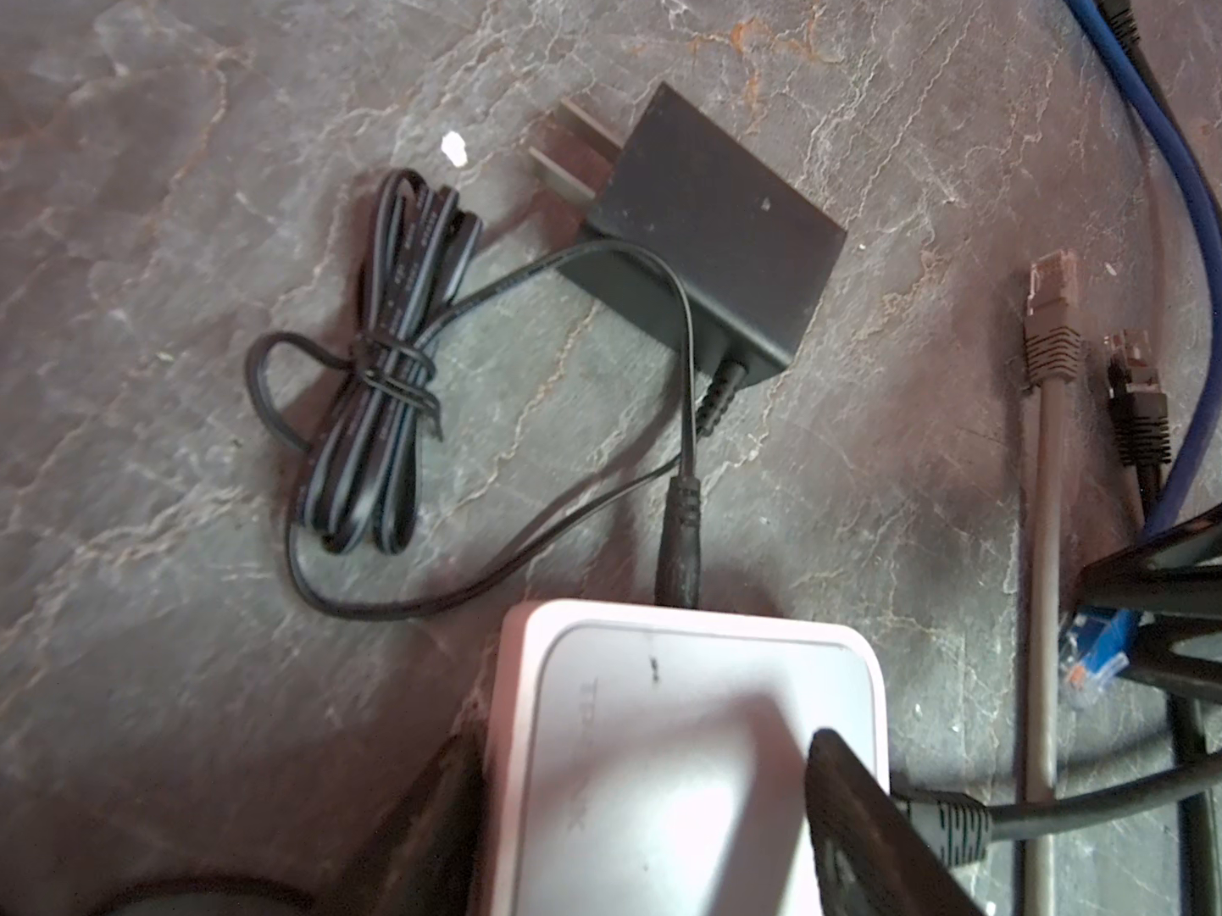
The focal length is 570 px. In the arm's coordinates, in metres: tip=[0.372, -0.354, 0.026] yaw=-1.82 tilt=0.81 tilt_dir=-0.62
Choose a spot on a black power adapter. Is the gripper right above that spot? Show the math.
Black power adapter: pixel (691, 197)
Going straight down, the gripper lands at: (639, 770)
Error right in the picture ≈ 0.007 m
Error up in the picture ≈ 0.096 m
Picture right, in the arm's axes = (cos(yaw), sin(yaw)) = (cos(-1.82), sin(-1.82)) = (-0.247, -0.969)
Picture up, in the arm's axes = (-sin(yaw), cos(yaw)) = (0.969, -0.247)
Move = error right × picture right + error up × picture up = 0.007 × (-0.247, -0.969) + 0.096 × (0.969, -0.247) = (0.091, -0.030) m
New position = tip + move = (0.372, -0.354) + (0.091, -0.030) = (0.463, -0.384) m
Distance to move = √(0.091² + (-0.030)²) = 0.096 m
Lined up (within 0.02 m)? 0.096 ≥ 0.02, so no
